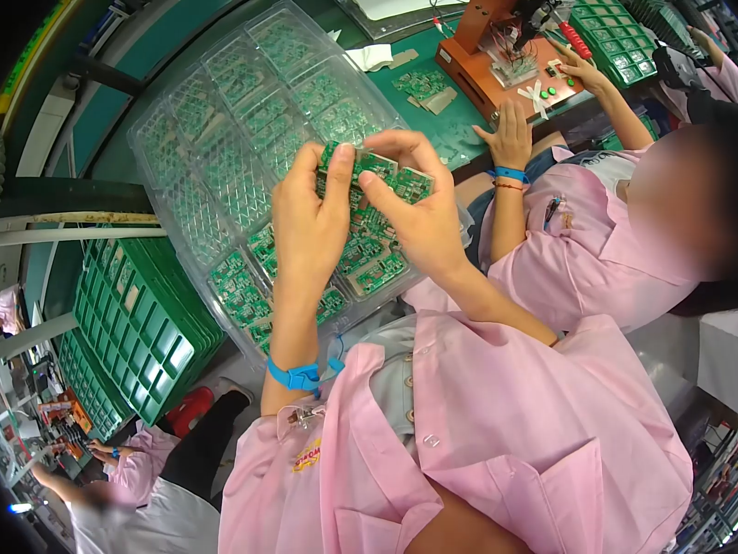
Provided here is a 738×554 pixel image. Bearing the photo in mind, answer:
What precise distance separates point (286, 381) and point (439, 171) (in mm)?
220

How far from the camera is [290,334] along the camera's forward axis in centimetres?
22.3

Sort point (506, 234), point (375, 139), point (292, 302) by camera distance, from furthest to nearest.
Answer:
point (506, 234) → point (292, 302) → point (375, 139)

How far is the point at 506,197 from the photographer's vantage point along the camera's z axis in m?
0.475

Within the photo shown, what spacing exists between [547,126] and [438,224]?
1407 millimetres

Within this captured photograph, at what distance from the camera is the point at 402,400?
218 mm

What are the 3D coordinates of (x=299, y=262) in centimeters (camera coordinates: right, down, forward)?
(-4.9, -1.0, 19.7)

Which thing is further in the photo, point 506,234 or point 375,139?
point 506,234

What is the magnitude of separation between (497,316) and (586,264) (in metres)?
0.181

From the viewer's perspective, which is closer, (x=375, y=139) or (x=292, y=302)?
(x=375, y=139)

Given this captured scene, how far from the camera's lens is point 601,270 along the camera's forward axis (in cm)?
27.0

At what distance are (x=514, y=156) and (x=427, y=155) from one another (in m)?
0.358

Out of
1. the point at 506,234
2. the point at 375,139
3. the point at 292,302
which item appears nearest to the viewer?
the point at 375,139

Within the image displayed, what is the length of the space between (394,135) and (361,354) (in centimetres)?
21.4

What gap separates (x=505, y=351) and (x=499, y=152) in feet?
1.341

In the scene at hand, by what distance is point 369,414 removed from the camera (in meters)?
0.191

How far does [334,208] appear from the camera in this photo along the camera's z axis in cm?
18.8

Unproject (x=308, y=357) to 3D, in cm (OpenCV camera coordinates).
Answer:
(-5.6, 7.3, 25.0)

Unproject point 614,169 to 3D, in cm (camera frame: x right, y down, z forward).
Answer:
(43.5, -20.2, 34.2)

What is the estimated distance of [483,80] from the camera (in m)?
0.400

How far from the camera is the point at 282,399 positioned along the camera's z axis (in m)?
0.267

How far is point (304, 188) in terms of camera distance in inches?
7.09
